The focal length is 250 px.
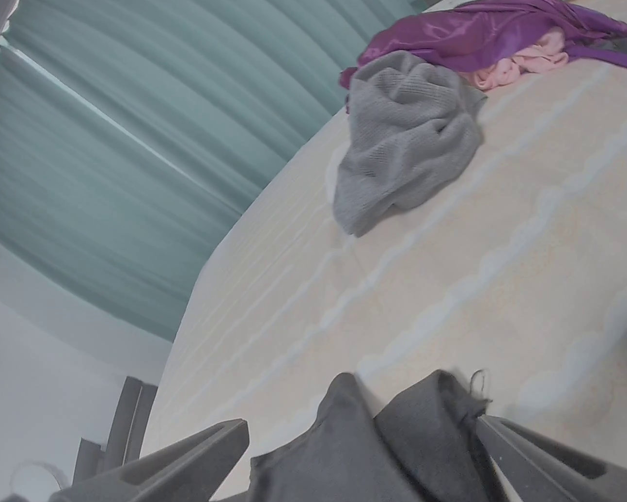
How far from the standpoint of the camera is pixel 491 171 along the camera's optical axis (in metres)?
0.177

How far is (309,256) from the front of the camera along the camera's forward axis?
1.124ft

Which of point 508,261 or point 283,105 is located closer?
point 508,261

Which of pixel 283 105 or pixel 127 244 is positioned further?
pixel 127 244

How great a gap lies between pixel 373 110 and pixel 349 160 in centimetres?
6.3

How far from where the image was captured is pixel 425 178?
20.4cm

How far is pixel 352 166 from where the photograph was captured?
0.262m

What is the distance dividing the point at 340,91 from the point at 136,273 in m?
1.952

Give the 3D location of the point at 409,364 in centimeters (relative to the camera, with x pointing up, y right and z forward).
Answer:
(-7.0, 5.9, 13.8)

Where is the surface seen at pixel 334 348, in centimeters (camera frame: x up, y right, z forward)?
(-8.1, 1.6, 20.1)

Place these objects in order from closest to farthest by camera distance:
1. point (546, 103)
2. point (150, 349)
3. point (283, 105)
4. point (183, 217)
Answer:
point (546, 103)
point (283, 105)
point (183, 217)
point (150, 349)

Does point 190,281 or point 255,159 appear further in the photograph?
point 190,281

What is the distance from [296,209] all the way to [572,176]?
1.545ft

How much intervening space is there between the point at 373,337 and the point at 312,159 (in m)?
0.665

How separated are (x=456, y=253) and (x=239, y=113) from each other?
58.23 inches

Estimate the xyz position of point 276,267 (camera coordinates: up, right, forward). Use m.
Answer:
(-0.026, -0.062, 0.425)

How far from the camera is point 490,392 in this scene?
91mm

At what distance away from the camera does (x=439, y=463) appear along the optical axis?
81 millimetres

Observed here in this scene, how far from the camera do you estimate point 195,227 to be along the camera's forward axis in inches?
66.24

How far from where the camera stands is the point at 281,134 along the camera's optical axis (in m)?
1.394

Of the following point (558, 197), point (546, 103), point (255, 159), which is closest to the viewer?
point (558, 197)

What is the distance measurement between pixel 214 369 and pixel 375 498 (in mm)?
385

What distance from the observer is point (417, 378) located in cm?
12.7
